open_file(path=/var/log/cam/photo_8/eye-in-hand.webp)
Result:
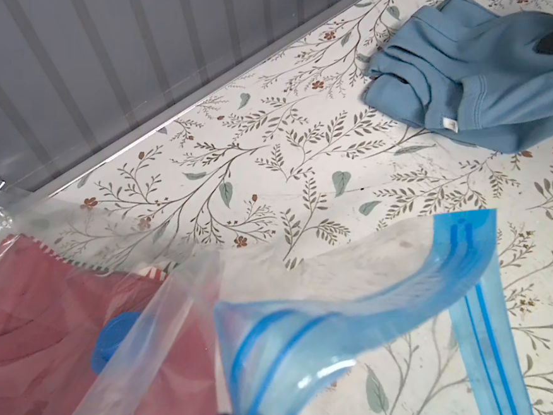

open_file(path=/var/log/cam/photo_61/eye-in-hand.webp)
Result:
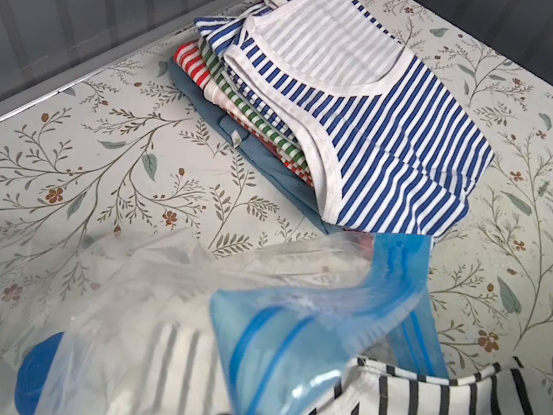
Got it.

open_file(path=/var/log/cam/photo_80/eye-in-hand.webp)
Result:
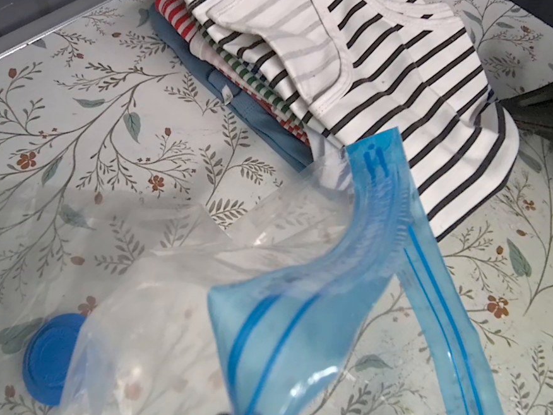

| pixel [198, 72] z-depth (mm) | 398 |
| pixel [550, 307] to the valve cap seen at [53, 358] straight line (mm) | 373 |
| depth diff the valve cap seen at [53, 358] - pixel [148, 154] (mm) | -97 |
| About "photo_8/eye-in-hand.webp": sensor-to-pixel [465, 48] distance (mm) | 481 |
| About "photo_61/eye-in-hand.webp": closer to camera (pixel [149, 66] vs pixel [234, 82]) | pixel [234, 82] |
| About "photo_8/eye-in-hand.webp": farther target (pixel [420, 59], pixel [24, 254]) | pixel [420, 59] |
